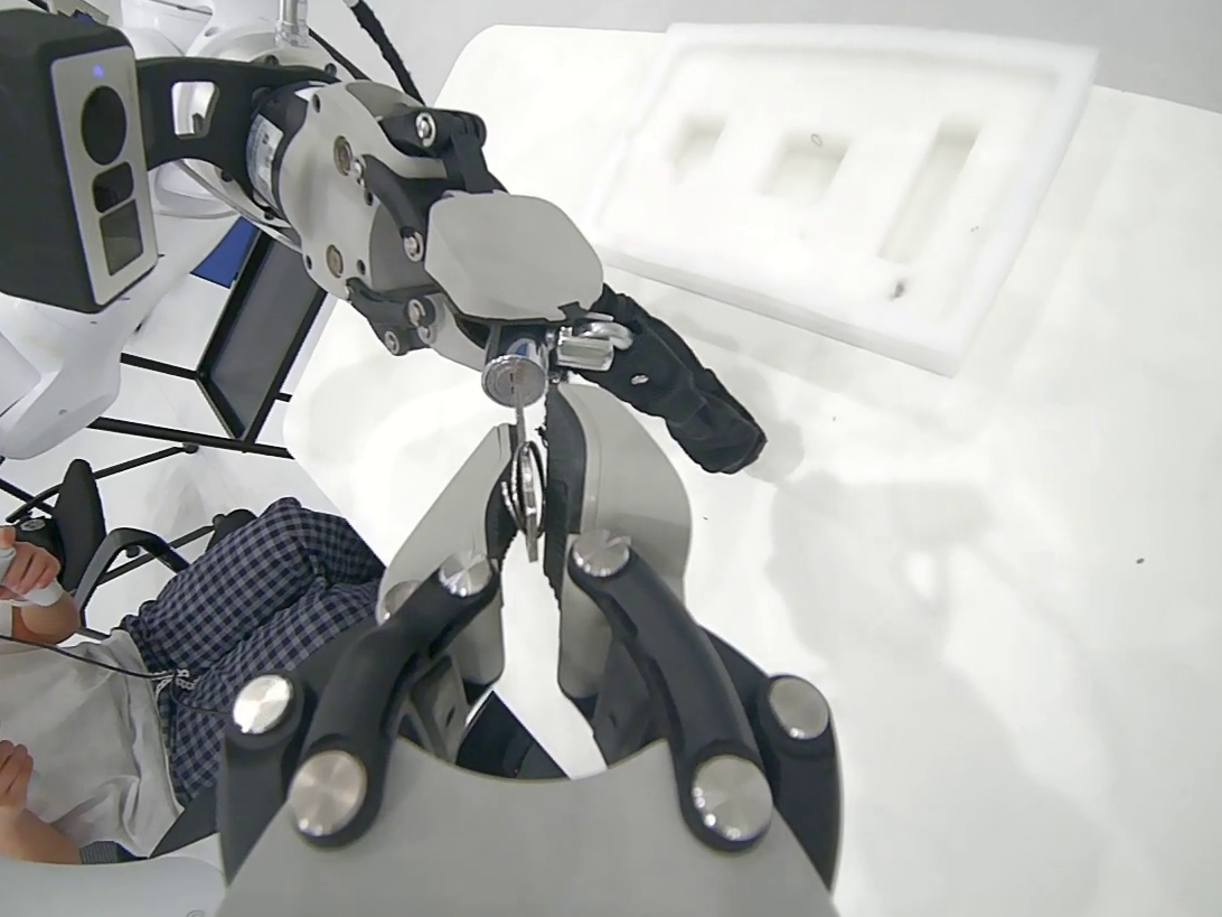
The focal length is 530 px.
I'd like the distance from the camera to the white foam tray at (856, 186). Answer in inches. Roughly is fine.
14 in

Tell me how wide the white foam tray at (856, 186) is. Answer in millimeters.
216 mm

